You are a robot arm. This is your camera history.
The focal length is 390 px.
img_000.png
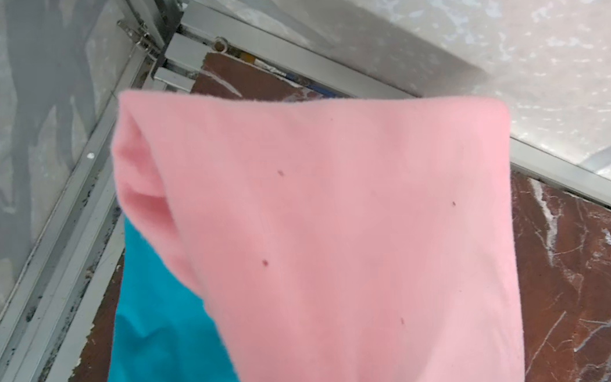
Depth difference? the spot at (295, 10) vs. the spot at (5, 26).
5.5cm
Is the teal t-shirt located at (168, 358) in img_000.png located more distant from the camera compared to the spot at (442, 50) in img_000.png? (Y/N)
N
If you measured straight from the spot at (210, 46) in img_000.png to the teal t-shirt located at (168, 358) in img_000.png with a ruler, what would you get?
22.7cm
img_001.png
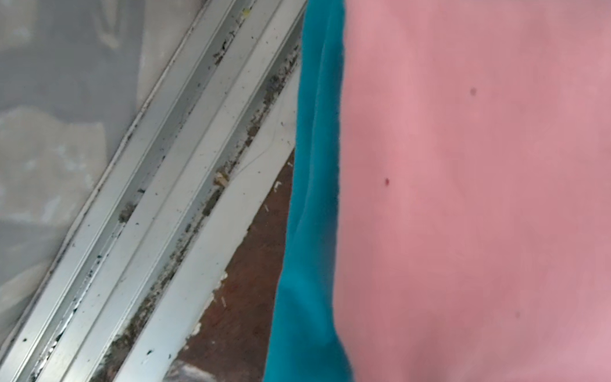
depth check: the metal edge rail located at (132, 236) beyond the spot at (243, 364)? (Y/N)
Y
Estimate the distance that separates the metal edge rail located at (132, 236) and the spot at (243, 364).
7.8cm
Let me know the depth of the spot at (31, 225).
18.8cm
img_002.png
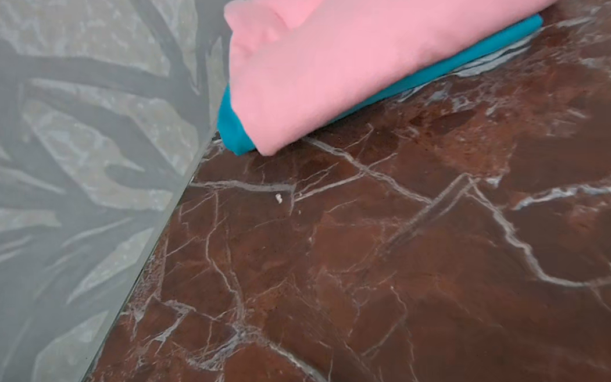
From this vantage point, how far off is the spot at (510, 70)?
23.4cm
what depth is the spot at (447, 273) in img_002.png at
18.2cm
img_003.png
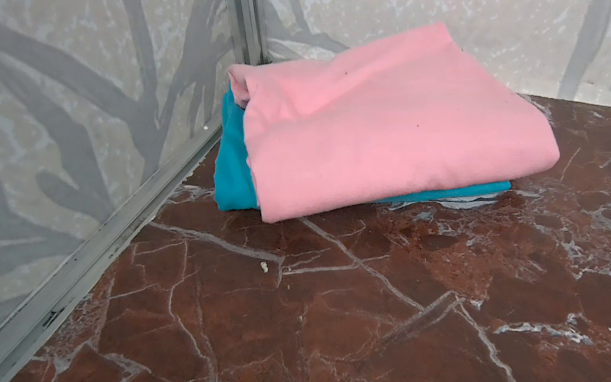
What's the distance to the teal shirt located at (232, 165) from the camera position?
29.0cm
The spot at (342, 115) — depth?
29.0cm
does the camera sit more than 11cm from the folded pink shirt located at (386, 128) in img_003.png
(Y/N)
Y
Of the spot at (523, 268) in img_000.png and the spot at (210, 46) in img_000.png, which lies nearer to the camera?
the spot at (523, 268) in img_000.png
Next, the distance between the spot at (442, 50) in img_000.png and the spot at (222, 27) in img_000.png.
17.9cm
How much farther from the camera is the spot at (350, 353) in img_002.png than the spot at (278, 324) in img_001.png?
7.2cm
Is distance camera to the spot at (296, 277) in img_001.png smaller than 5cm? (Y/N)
N
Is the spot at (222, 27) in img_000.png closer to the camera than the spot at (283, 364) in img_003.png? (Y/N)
N
